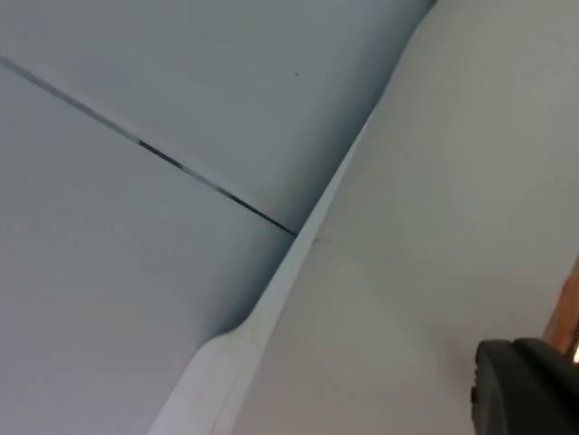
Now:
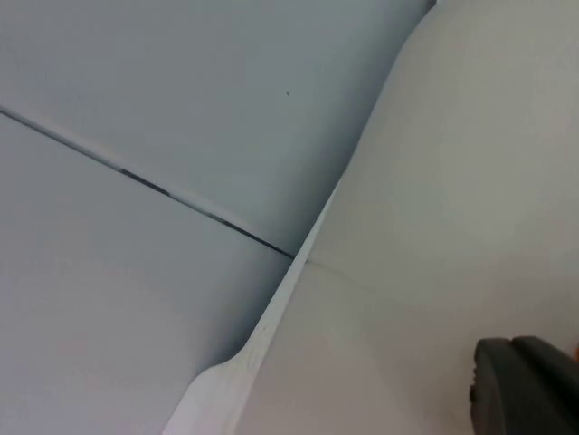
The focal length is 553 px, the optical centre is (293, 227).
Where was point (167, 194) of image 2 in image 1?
[180, 167]
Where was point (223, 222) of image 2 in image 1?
[231, 197]
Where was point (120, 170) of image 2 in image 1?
[137, 142]
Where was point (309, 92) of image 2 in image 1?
[317, 75]
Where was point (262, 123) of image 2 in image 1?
[272, 103]
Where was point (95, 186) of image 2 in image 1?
[113, 156]
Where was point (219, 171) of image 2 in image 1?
[229, 148]
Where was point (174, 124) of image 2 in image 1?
[189, 100]
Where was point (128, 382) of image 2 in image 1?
[136, 348]
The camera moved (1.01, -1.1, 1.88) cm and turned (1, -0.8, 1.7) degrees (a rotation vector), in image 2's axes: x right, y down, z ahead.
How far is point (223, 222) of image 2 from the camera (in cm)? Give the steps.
Match in image 1: (231, 197)
Lens distortion: small
Corrected for the turn = (231, 197) rotated by (-1, 0.8, -1.7) degrees = (238, 208)
Shift in x = 238 - 223 = 15 px
Pixels from centre = 238 - 293 = -55 px
Depth = (focal length · move right - pixels from centre · move ahead) / shift = (553 · 1.01 - (-55) · 1.88) / 15 = (558.53 - (-103.4)) / 15 = 661.93 / 15 = 44.1 cm
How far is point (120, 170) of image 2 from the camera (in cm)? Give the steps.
Match in image 1: (137, 142)
Lens distortion: small
Corrected for the turn = (137, 142) rotated by (-1, 0.8, -1.7) degrees = (143, 157)
Shift in x = 143 - 120 = 23 px
Pixels from centre = 143 - 293 = -150 px
Depth = (focal length · move right - pixels from centre · move ahead) / shift = (553 · 1.01 - (-150) · 1.88) / 23 = (558.53 - (-282)) / 23 = 840.53 / 23 = 36.5 cm
